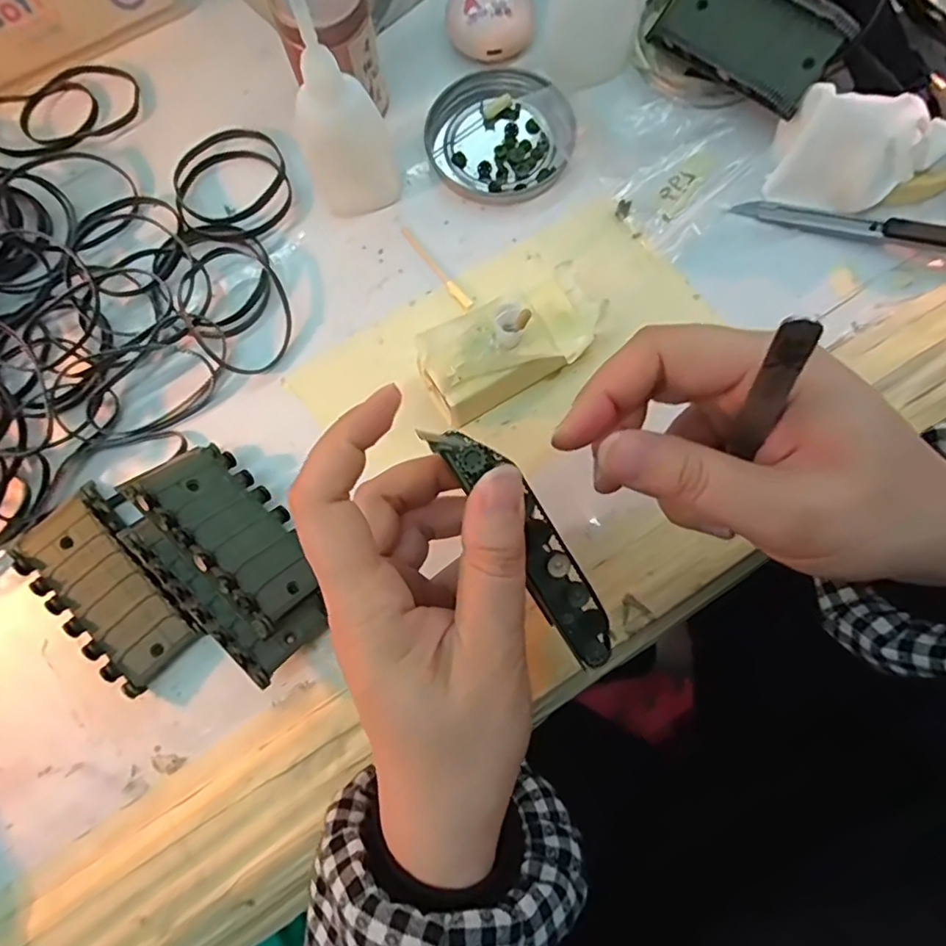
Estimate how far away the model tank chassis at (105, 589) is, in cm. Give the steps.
Edge pixels: (46, 517), (167, 666)
Real size ≈ 8.7 cm
Apparent size = √((167 − 46)² + (666 − 517)²) = 192 px
Focal length ≈ 580 px
Depth = focal length × real size / apparent size = 580 × 8.7 / 192 = 26.3 cm
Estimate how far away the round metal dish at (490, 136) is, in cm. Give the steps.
Edge pixels: (424, 136), (575, 136)
Real size ≈ 8.2 cm
Apparent size = 575 − 424 = 151 px
Depth = focal length × real size / apparent size = 580 × 8.2 / 151 = 31.5 cm
